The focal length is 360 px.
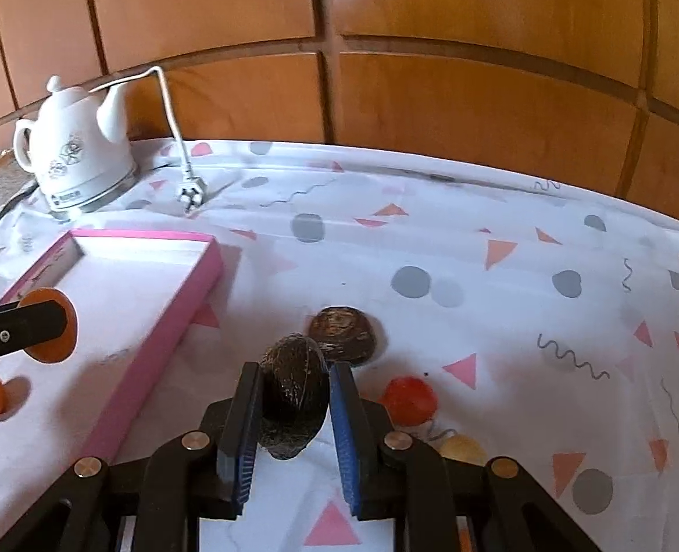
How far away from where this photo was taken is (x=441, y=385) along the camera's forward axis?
0.208 meters

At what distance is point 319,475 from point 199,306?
14.7cm

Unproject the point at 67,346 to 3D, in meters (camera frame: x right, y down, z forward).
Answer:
(-0.135, 0.036, 0.139)

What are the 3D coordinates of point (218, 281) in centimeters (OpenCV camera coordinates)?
(-9.3, 0.4, 26.7)

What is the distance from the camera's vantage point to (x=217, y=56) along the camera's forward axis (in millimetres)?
384

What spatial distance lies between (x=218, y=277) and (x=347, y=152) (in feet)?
0.734

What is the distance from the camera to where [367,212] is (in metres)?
0.341

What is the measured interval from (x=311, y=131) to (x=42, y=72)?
0.586 meters

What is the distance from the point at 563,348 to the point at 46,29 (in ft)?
2.855

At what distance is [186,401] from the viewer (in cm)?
18.9

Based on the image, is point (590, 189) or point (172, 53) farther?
point (172, 53)

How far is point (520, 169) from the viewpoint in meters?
0.373

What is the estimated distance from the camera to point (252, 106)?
420mm

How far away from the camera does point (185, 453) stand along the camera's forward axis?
69mm

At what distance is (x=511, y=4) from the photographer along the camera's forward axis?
257mm

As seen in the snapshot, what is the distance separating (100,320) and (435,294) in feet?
0.854

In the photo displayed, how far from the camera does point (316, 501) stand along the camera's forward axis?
0.497ft

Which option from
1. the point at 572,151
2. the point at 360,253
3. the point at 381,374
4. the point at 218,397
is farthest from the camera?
the point at 572,151

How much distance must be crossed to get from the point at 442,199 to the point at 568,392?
8.89 inches

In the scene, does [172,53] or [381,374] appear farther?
[172,53]

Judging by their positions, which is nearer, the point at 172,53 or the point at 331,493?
the point at 331,493

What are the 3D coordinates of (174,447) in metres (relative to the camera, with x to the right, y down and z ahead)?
(-0.038, 0.040, 0.070)

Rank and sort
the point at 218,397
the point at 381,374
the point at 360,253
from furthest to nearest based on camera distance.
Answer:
1. the point at 360,253
2. the point at 381,374
3. the point at 218,397
